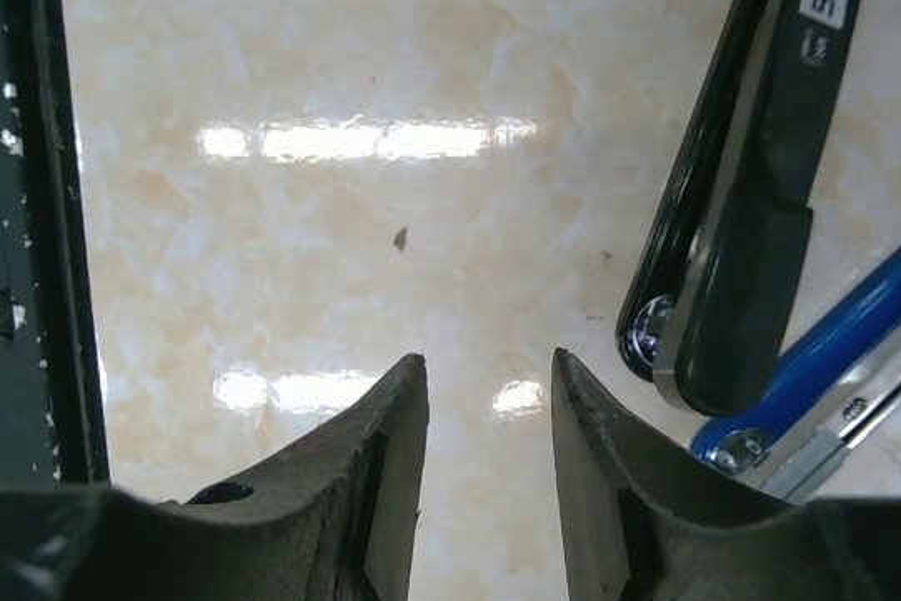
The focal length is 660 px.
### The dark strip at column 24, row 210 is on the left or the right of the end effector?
Left

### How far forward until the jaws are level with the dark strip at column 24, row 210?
3.8in

